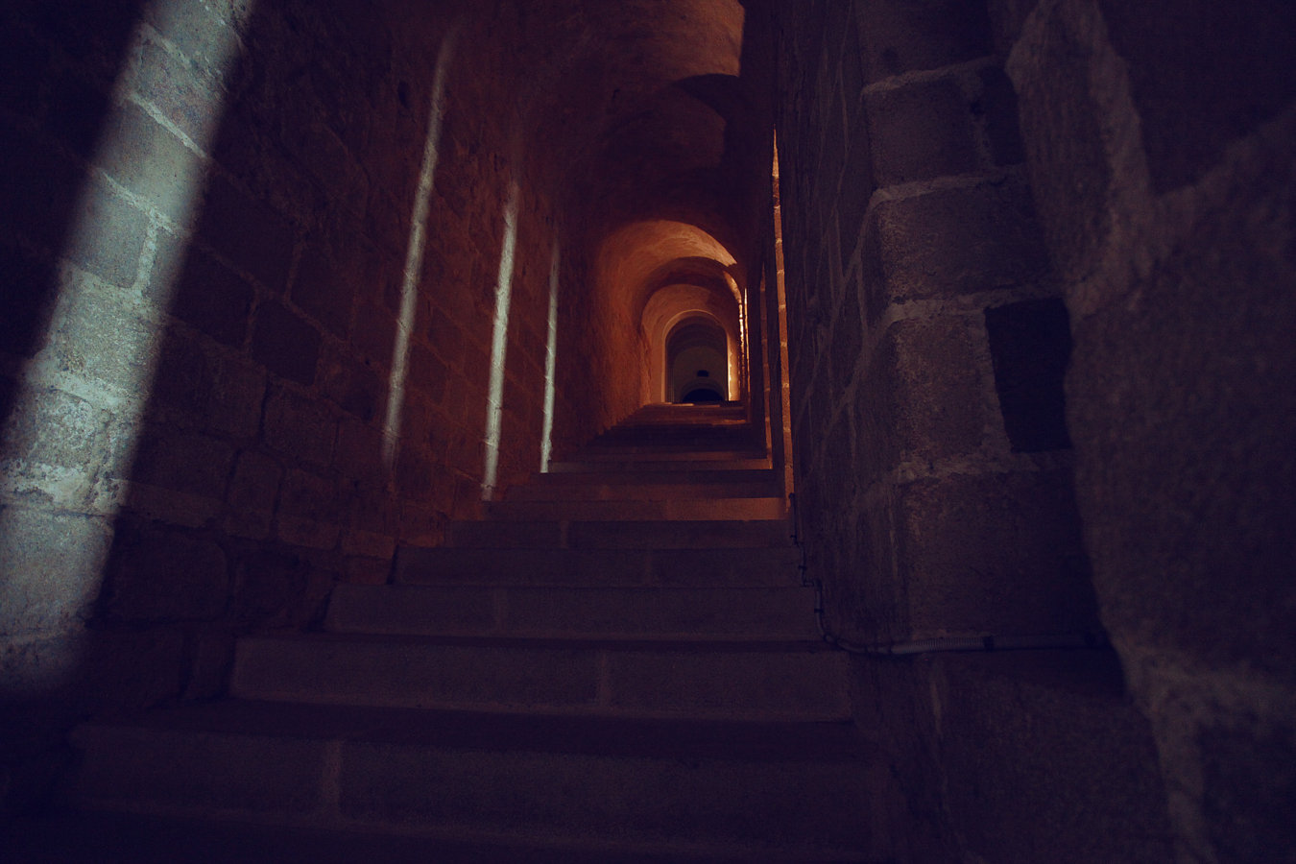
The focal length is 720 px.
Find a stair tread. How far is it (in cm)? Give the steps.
Pixel: (510, 731)
Edge pixels: (88, 724), (866, 744)
Span in the image = sqrt((866 - 88)^2 + (744 - 724)^2) = 778 px
Real span ≈ 186.0 cm
Depth = focal length * real span / span in the image = 720 * 186.0 / 778 = 172.1 cm
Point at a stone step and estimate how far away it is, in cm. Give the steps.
Pixel: (546, 675)
Edge pixels: (235, 664), (841, 685)
Span in the image = sqrt((841 - 235)^2 + (685 - 664)^2) = 606 px
Real span ≈ 164.5 cm
Depth = focal length * real span / span in the image = 720 * 164.5 / 606 = 195.4 cm
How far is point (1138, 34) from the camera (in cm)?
92.9
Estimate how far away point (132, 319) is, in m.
1.828
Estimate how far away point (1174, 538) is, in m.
0.890
